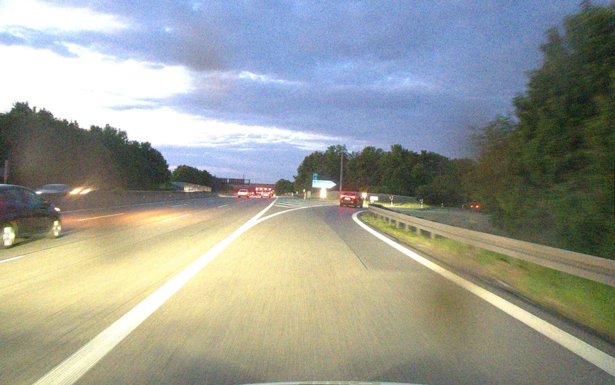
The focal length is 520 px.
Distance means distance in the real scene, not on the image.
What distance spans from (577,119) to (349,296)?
14.8 m

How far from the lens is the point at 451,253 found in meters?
12.8

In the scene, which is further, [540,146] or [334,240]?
[540,146]

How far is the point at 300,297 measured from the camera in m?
7.16

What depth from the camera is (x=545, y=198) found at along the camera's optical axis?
18.2 m

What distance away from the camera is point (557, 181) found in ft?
59.4

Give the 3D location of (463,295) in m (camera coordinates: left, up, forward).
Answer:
(-2.21, -1.48, 7.54)

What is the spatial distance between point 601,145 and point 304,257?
27.4 ft

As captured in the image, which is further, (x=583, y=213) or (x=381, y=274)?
(x=583, y=213)

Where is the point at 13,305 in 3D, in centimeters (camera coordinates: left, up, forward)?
(377, -139, 652)

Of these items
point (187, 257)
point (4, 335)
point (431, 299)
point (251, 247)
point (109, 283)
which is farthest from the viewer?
point (251, 247)

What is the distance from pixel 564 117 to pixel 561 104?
1.78 feet

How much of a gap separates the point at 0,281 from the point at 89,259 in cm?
244

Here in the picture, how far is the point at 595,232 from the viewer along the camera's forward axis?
45.3 ft

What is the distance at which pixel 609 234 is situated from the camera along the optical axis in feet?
41.4

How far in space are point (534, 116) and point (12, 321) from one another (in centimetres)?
1878

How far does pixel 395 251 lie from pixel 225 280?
585cm

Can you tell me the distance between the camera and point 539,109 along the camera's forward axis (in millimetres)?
19189

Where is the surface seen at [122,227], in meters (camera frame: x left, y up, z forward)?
(6.97, -1.34, 18.97)

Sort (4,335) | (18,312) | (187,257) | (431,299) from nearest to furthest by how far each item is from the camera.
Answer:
(4,335) → (18,312) → (431,299) → (187,257)

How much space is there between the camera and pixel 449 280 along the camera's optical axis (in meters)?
8.95

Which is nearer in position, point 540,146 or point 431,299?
point 431,299

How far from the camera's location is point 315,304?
678 centimetres
